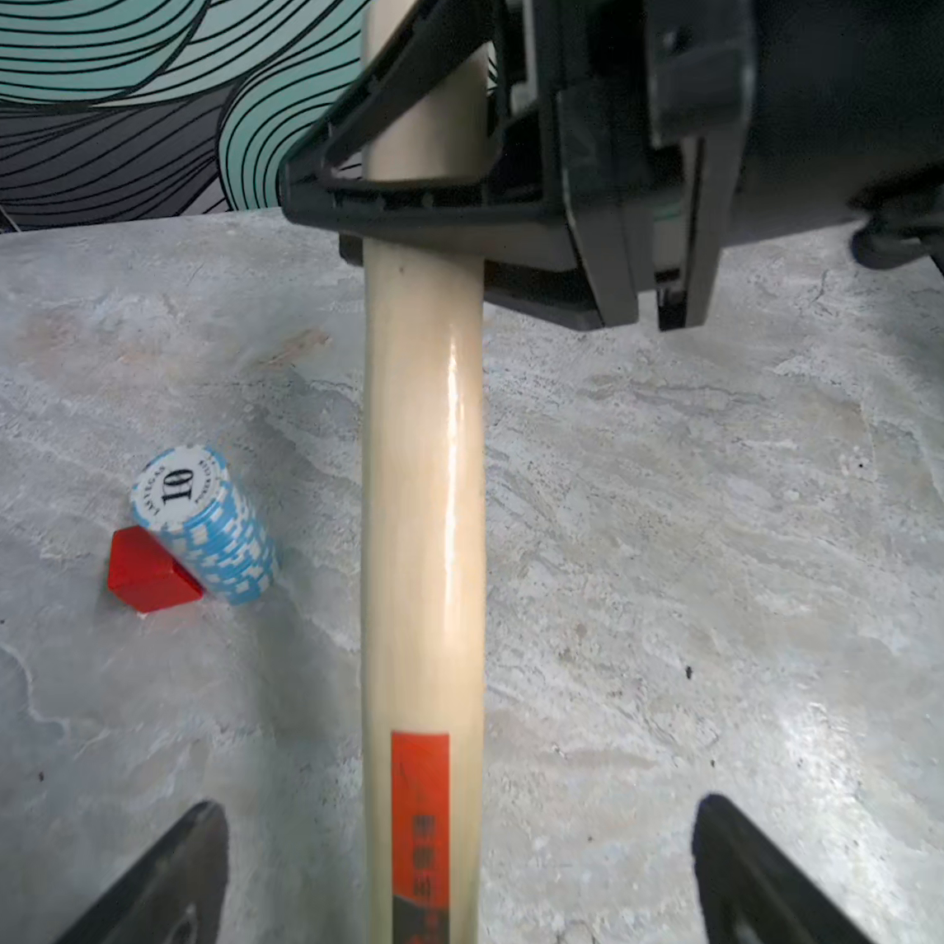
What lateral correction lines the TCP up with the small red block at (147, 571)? The left/right gap between the gripper fingers and the small red block at (147, 571) measures 14.7 cm left.
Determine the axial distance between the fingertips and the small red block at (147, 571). Moving straight along its axis, the tool tip reaches the level of the small red block at (147, 571) after 15.7 cm.
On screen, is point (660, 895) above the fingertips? No.
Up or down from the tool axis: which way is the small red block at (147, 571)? To aim directly at the small red block at (147, 571), the end effector must shift, in its own frame, down.
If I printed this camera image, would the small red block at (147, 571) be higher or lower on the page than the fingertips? The small red block at (147, 571) is higher in the camera image.
